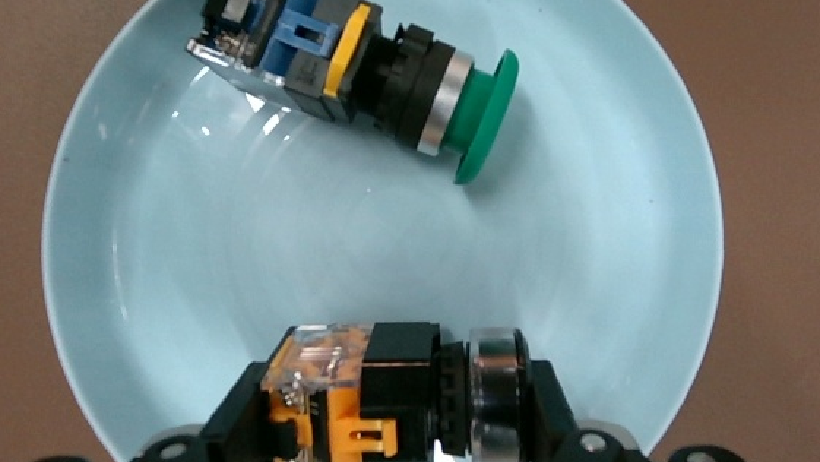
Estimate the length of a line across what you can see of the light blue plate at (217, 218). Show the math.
Physical size: about 18.2 cm
Edge pixels: (48, 188), (715, 174)
Size in pixels = sqrt((715 - 48)^2 + (188 - 174)^2) = 667 px
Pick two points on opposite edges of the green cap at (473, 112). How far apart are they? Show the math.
Physical size: about 1.2 cm
Edge pixels: (456, 106), (500, 123)
Size in pixels = sqrt((500 - 456)^2 + (123 - 106)^2) = 47 px
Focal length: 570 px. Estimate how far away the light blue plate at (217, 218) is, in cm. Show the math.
Depth = focal length * physical size / size in pixels = 570 * 18.2 / 667 = 15.6 cm
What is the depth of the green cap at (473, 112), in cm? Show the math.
Depth = focal length * physical size / size in pixels = 570 * 1.2 / 47 = 14.6 cm
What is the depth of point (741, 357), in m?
0.181
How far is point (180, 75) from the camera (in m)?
0.164
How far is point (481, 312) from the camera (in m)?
0.173
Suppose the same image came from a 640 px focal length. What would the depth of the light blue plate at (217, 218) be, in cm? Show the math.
Depth = focal length * physical size / size in pixels = 640 * 18.2 / 667 = 17.5 cm
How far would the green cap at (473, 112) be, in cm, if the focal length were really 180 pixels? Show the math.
Depth = focal length * physical size / size in pixels = 180 * 1.2 / 47 = 4.6 cm
